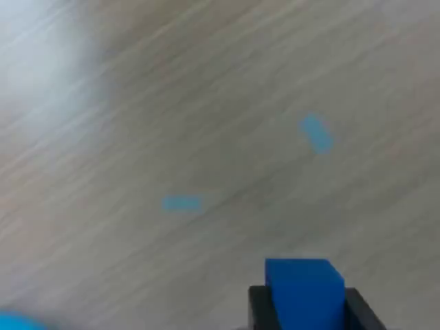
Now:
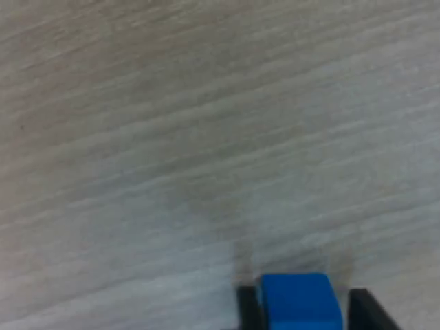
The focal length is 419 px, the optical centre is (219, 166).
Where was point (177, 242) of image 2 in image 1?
out of view
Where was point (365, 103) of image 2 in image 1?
out of view
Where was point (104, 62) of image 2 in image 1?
out of view
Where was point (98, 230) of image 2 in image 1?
out of view
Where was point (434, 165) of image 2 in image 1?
out of view
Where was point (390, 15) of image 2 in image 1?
out of view
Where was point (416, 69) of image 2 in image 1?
out of view
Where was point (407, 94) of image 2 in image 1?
out of view
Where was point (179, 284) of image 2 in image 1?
out of view
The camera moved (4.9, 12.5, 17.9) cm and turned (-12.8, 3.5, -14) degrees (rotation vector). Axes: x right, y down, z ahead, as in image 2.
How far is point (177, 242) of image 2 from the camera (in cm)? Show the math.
In image 1: out of view, so can't triangulate
Depth by eye: about 15.8 cm
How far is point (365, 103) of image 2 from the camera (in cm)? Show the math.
In image 1: out of view, so can't triangulate
Depth by eye: about 13.8 cm
